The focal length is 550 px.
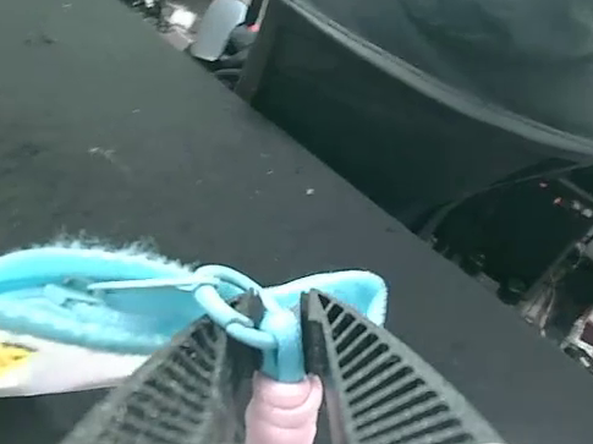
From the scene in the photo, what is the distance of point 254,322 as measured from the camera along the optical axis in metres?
0.122

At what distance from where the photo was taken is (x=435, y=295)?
0.454 metres

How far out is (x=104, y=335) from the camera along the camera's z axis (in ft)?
0.529

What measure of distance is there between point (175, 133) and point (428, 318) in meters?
0.272

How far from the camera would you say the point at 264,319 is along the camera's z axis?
0.404 ft

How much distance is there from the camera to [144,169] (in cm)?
45.2

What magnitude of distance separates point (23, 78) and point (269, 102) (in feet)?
0.853

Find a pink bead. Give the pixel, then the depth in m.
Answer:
[278, 431], 0.132 m

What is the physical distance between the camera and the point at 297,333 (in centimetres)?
12.2

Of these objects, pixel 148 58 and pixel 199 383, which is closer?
pixel 199 383

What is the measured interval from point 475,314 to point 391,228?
0.105 m

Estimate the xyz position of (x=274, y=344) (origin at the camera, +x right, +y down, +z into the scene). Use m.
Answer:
(-0.005, 0.026, 0.121)

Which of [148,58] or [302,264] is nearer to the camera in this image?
[302,264]

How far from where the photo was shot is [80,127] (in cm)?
46.4

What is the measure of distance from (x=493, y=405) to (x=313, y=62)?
1.248ft

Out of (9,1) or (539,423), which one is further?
(9,1)

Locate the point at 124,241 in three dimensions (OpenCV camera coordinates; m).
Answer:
(-0.118, 0.013, 0.388)

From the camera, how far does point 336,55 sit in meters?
0.571
